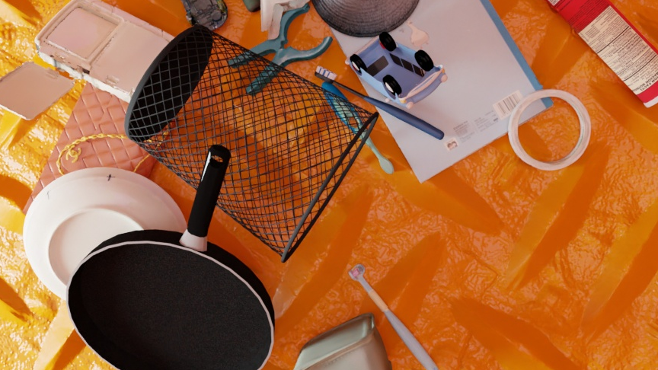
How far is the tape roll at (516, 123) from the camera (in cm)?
79.9
